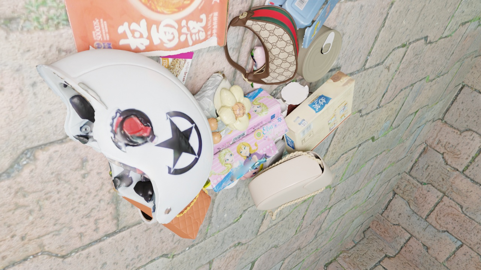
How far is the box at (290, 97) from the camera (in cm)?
87.3
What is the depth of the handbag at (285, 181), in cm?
88.8
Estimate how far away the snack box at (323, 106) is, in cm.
88.3
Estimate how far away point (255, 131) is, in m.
0.711
